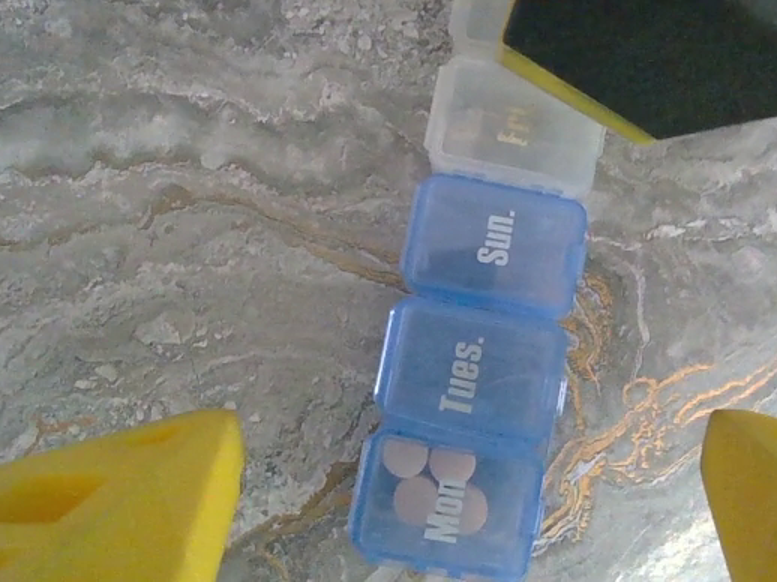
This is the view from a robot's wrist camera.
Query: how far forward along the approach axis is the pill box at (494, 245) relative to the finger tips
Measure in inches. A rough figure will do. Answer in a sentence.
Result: The forward distance from the fingertips along the gripper's pointing direction to the pill box at (494, 245) is 2 in.
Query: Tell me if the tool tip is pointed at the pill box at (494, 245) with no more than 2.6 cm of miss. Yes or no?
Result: yes
